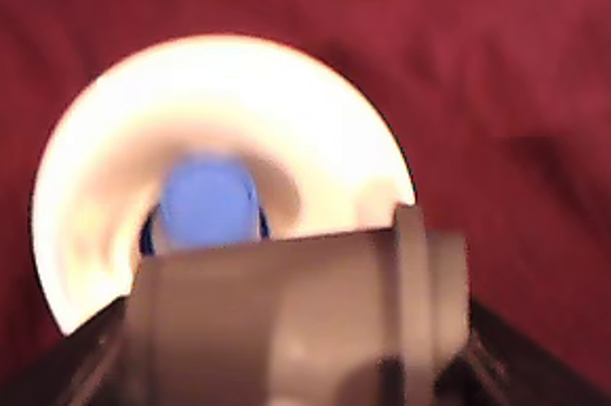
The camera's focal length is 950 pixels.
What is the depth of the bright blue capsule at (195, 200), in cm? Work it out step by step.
True span ≈ 2.4 cm
Edges: (159, 205), (255, 193)
Apparent span = √((255 - 159)² + (205 - 193)²) = 97 px
Distance from the camera = focal length · true span / apparent span = 950 · 2.4 / 97 = 23.5 cm
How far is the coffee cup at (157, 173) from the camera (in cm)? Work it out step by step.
True span ≈ 7.9 cm
Edges: (32, 215), (368, 103)
Apparent span = √((368 - 32)² + (215 - 103)²) = 354 px
Distance from the camera = focal length · true span / apparent span = 950 · 7.9 / 354 = 21.2 cm
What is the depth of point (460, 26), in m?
0.313
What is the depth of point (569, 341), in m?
0.282
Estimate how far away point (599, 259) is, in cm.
29.2
